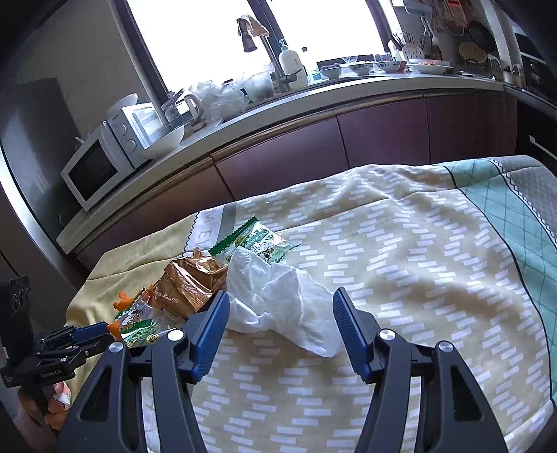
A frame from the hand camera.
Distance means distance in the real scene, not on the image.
d(the spot at column 356, row 117, the spot at column 262, row 383): 59 cm
lens-to-spot at column 143, row 206 distance: 53 cm
depth order the microwave at column 104, row 164 vs the spot at column 262, row 383 - farther: the microwave at column 104, row 164
the spot at column 356, row 117 z distance from camera: 47 cm
the spot at column 191, row 190 depth from viewpoint: 53 cm
the spot at column 410, row 330 distance from viewpoint: 11 cm
the spot at column 211, row 75 observed depth: 82 cm
the spot at column 335, row 116 distance from viewpoint: 47 cm
